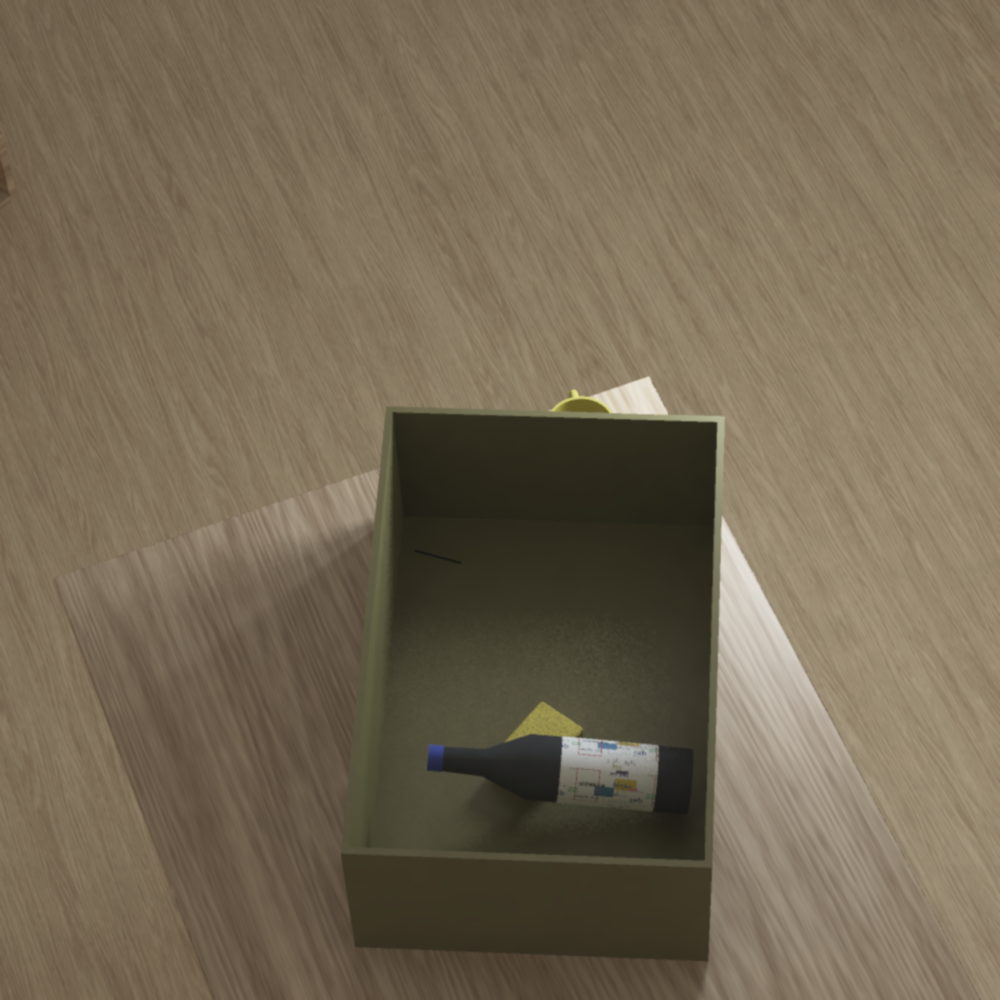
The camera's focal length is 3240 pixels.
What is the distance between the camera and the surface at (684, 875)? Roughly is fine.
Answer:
3.5 m.
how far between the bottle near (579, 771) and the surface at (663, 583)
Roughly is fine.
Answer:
0.4 m.
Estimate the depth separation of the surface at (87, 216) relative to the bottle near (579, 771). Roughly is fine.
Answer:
1.9 m.
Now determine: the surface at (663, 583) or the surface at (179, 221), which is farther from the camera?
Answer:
The surface at (179, 221).
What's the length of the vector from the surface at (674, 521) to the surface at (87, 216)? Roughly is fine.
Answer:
1.9 m.
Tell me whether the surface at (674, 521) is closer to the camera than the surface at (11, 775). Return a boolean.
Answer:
True
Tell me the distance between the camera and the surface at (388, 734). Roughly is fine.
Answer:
3.8 m.
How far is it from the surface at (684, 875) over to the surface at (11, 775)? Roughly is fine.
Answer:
1.7 m.
